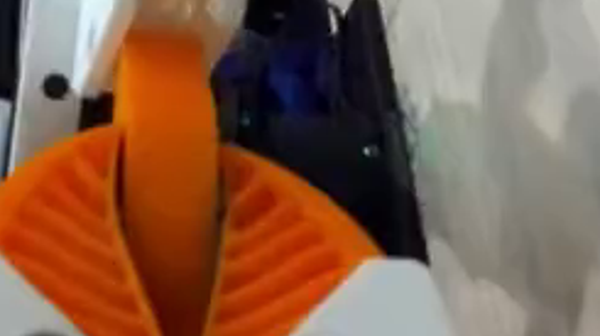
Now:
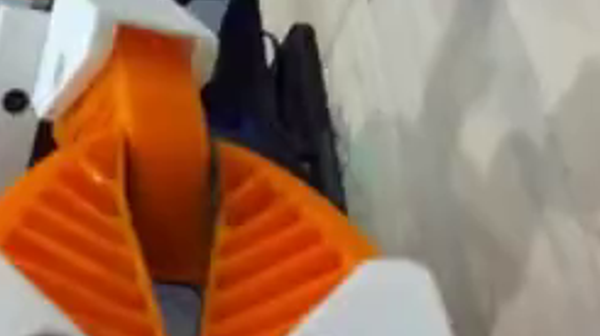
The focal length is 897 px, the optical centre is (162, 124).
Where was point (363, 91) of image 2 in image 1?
[428, 68]
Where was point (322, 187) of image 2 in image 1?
[390, 173]
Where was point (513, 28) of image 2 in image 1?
[585, 25]
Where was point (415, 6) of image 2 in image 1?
out of view
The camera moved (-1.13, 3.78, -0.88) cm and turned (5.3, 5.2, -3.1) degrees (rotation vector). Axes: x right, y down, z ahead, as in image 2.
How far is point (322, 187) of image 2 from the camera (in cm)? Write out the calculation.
Match in image 1: (390, 173)
Lens distortion: small
Without the rotation = (390, 173) rotated by (-5.3, -5.2, 3.1) degrees = (302, 265)
Disparity in y = 265 − 187 = 78 px
Pixels from centre = 265 − 124 = 141 px
Depth = (focal length × move down − pixels from centre × move ahead) / disparity = (897 × 3.78 − 141 × (-0.88)) / 78 = (3390.66 − (-124.08)) / 78 = 3514.74 / 78 = 45.1 cm
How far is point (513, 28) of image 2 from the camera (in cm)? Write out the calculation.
Match in image 1: (585, 25)
Lens distortion: small
Without the rotation = (585, 25) rotated by (-5.3, -5.2, 3.1) degrees = (490, 130)
Disparity in y = 130 − 28 = 102 px
Pixels from centre = 130 − 124 = 6 px
Depth = (focal length × move down − pixels from centre × move ahead) / disparity = (897 × 3.78 − 6 × (-0.88)) / 102 = (3390.66 − (-5.28)) / 102 = 3395.94 / 102 = 33.3 cm
